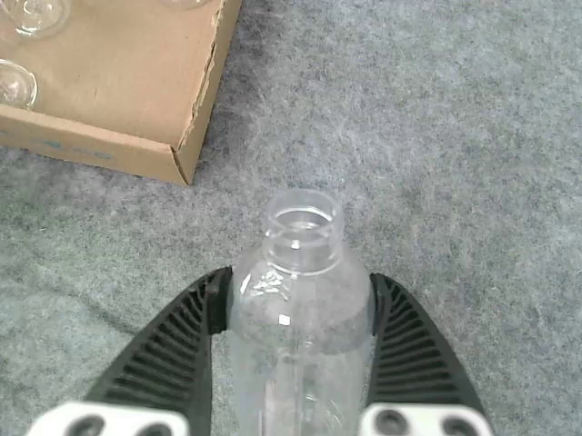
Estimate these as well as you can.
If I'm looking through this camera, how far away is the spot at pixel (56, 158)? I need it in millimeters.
216 millimeters
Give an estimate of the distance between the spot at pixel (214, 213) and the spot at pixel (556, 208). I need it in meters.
0.201 meters
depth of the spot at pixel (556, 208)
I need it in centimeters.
24.6 centimeters
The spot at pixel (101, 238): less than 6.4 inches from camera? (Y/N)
N
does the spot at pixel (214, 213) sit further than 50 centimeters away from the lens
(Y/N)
N
